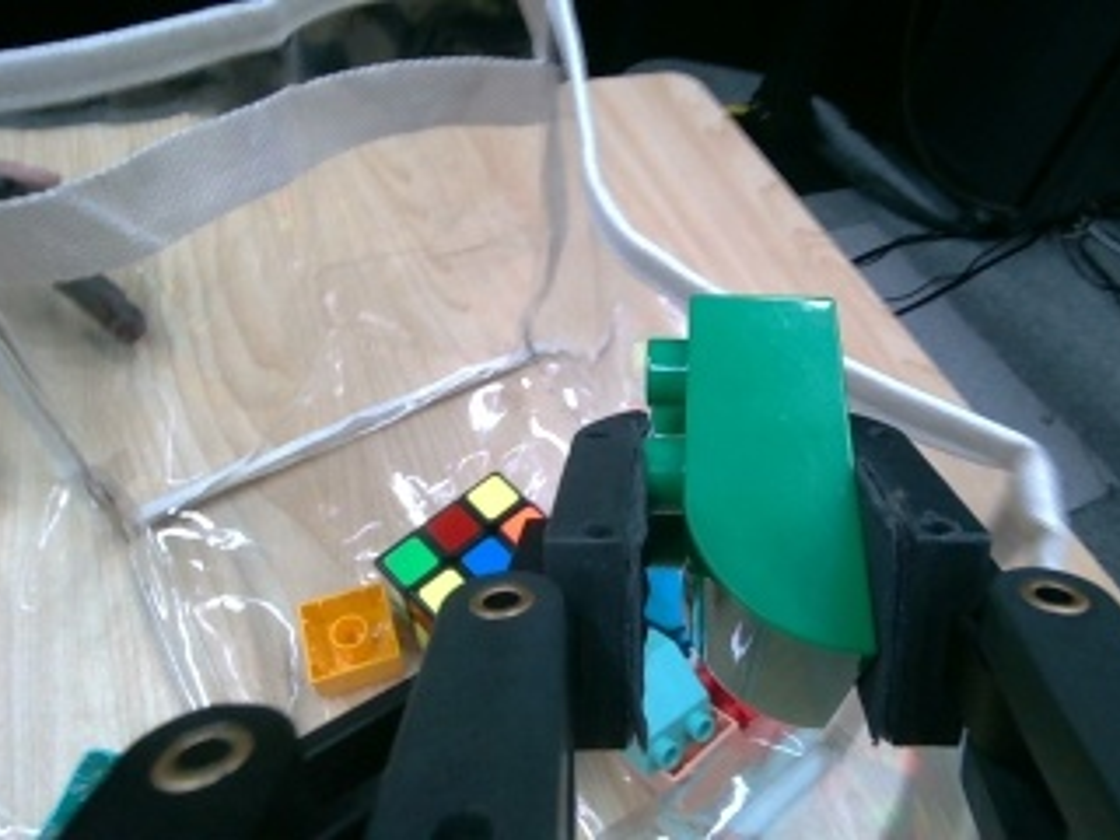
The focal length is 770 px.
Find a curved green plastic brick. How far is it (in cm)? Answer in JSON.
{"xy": [768, 467], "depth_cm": 8.3}
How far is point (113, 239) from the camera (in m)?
0.197
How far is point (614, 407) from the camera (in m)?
0.390
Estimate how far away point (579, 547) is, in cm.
7.0
